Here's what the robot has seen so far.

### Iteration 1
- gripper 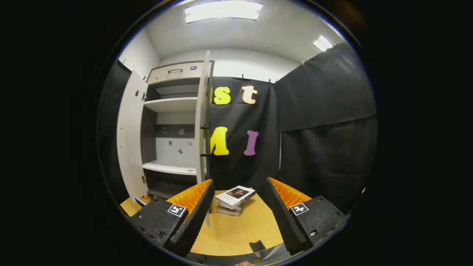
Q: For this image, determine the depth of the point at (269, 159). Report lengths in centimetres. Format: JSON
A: {"estimate_cm": 121.7}
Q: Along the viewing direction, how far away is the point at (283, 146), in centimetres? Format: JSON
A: {"estimate_cm": 118.4}
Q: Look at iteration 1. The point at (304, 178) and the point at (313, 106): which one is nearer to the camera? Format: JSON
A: {"estimate": "point at (313, 106)"}
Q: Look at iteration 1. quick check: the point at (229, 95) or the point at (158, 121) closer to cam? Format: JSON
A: {"estimate": "point at (158, 121)"}

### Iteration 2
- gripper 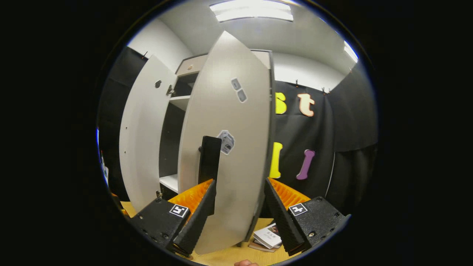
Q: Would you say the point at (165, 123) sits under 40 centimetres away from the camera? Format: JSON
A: {"estimate": false}
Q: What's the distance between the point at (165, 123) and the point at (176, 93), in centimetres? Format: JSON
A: {"estimate_cm": 20.1}
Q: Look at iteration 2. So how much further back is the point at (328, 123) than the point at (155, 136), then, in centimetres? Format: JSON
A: {"estimate_cm": 29.9}
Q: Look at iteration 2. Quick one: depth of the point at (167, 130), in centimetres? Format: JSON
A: {"estimate_cm": 52.8}
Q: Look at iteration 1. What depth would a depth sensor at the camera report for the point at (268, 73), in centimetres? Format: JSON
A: {"estimate_cm": 123.3}
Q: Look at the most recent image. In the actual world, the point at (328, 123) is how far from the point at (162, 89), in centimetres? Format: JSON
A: {"estimate_cm": 128.8}
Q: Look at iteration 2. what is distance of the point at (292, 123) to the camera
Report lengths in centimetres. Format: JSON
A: {"estimate_cm": 80.9}
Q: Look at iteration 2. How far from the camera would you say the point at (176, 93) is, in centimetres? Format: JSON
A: {"estimate_cm": 49.4}
